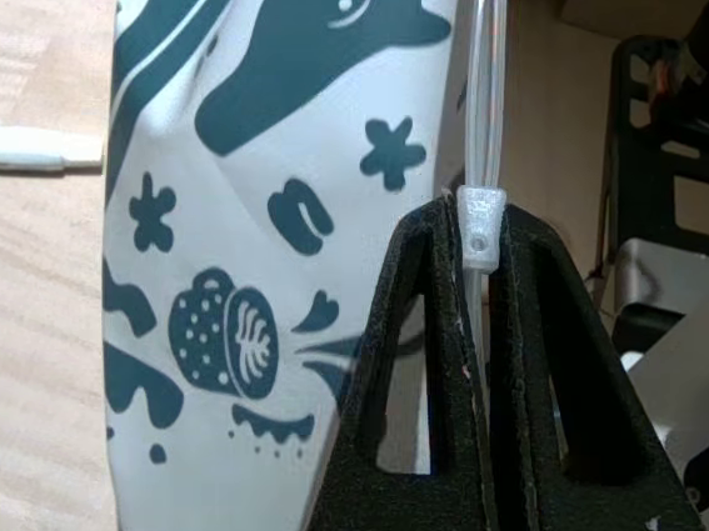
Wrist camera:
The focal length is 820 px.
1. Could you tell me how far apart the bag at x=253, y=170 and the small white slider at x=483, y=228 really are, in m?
0.051
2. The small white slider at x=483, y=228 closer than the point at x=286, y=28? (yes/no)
Yes
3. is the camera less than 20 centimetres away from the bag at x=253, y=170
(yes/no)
Yes
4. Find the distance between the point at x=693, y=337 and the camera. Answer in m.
0.399
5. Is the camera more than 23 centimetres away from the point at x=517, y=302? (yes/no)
No
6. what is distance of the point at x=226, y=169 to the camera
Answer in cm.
14.9
